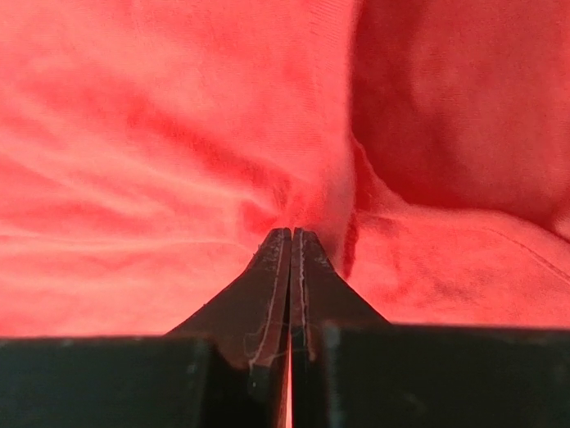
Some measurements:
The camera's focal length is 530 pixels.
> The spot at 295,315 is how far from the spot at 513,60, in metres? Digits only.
0.092
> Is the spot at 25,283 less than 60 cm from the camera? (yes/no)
Yes.
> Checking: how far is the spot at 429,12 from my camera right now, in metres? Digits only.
0.136
